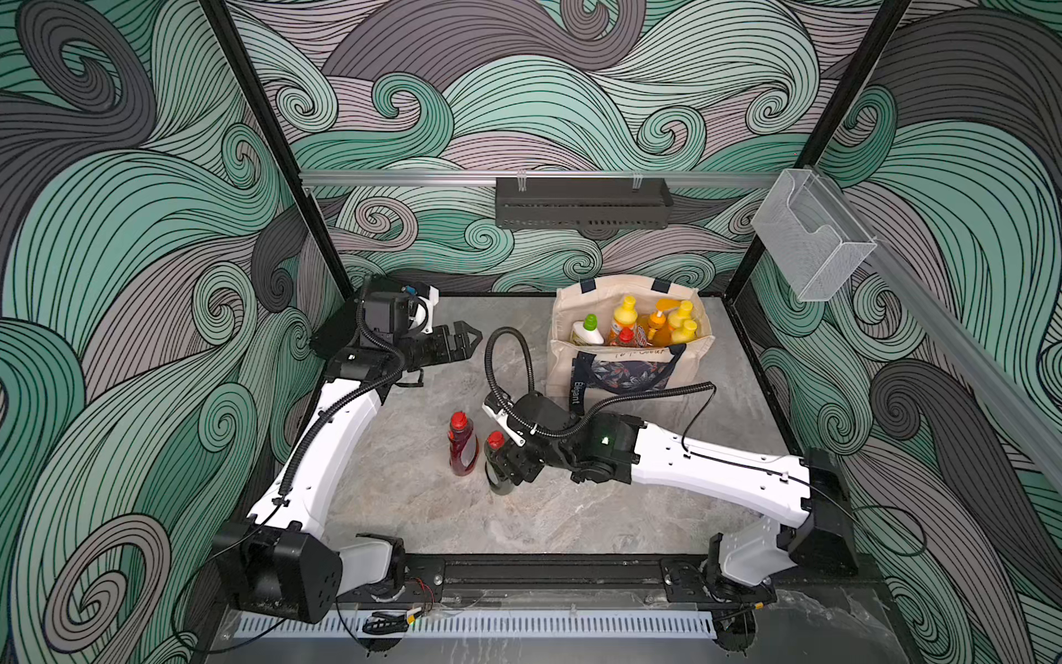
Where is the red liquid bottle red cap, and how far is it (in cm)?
(464, 449), 79.4 cm
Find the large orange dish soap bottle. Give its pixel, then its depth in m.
(659, 330), 0.926 m
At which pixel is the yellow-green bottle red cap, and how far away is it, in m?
(626, 338), 0.891 m
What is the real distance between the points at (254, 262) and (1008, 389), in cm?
128.5
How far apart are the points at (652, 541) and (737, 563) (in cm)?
22.8
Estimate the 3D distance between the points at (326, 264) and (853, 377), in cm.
131.5
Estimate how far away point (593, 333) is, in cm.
94.2
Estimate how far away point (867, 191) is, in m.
0.793
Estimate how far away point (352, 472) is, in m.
0.886
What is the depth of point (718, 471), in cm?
44.7
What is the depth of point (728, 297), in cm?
126.3
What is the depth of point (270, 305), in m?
0.905
